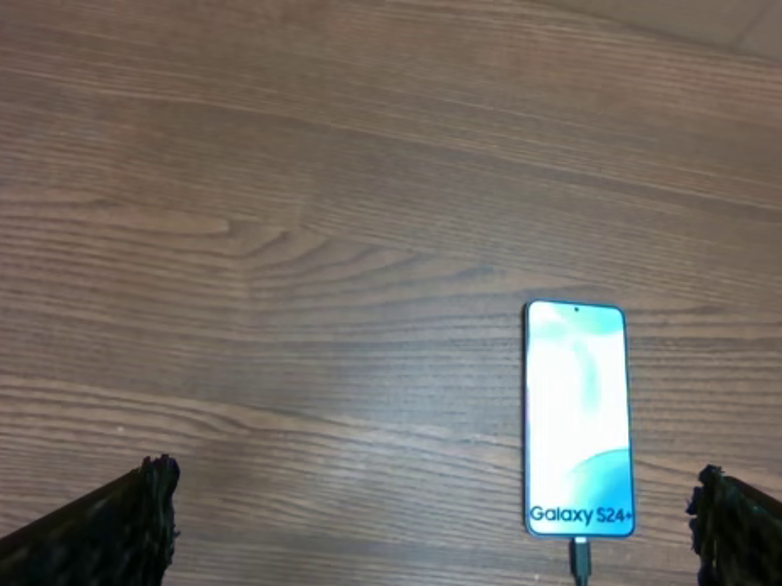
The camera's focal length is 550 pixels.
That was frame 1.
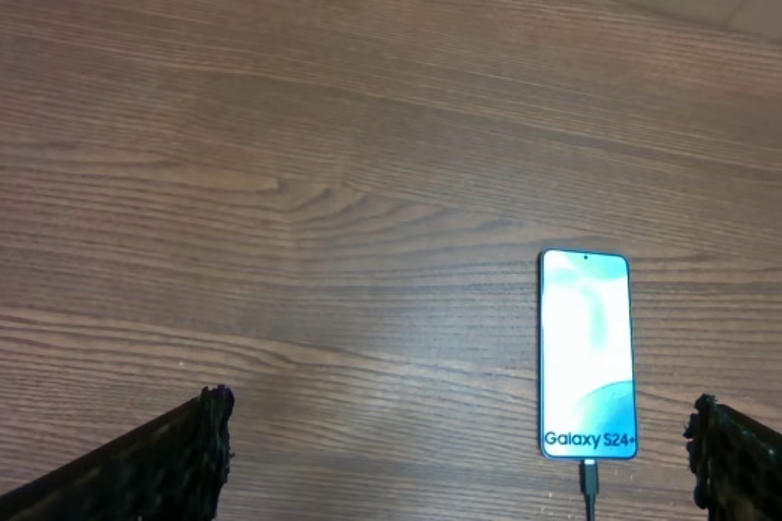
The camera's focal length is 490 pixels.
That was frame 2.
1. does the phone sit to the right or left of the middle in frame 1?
Right
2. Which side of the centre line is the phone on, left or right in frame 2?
Right
